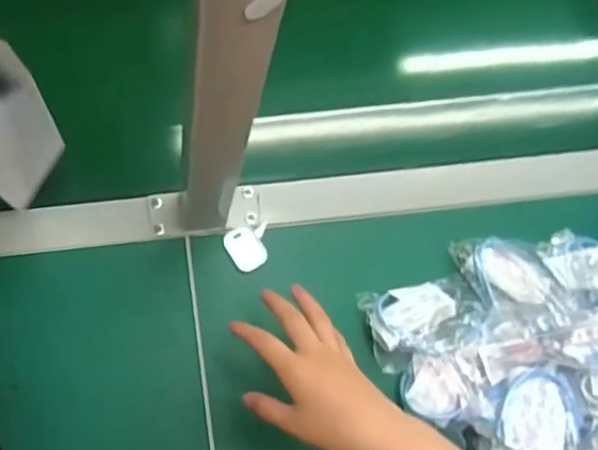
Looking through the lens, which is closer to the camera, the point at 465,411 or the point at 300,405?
the point at 300,405

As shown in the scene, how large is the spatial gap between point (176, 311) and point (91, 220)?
110mm

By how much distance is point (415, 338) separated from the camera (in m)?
0.55

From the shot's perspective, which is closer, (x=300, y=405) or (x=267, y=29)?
(x=267, y=29)

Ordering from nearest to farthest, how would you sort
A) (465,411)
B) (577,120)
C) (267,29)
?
(267,29), (465,411), (577,120)

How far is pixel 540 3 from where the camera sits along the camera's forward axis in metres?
0.93

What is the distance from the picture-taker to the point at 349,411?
423mm

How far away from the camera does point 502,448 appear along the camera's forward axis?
525 mm

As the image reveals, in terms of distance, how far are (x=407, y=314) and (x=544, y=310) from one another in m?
0.11

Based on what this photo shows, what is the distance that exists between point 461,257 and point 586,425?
0.17m

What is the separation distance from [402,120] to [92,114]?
14.78 inches

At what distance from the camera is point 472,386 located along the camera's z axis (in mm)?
544

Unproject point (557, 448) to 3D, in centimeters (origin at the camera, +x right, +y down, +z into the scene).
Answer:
(19.8, 17.8, 52.5)

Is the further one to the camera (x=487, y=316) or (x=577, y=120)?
(x=577, y=120)

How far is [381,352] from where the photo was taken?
1.804 feet

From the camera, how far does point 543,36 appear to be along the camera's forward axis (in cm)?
94.4

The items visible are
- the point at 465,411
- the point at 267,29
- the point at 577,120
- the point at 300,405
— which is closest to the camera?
the point at 267,29

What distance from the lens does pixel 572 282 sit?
1.913 feet

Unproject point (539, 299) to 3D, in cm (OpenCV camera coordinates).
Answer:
(19.4, 6.6, 56.6)

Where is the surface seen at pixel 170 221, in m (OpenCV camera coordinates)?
(-0.120, -0.003, 0.572)

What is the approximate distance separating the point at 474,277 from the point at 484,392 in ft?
0.33

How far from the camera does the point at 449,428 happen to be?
540 millimetres

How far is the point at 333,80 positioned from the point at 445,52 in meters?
0.17
